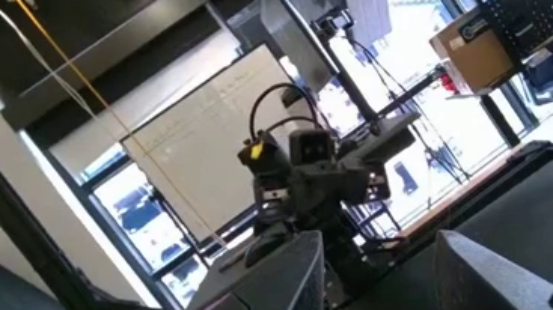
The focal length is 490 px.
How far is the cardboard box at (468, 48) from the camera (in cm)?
239.9
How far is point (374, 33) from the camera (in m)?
3.419
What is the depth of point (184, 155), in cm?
331.9
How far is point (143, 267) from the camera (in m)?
3.611
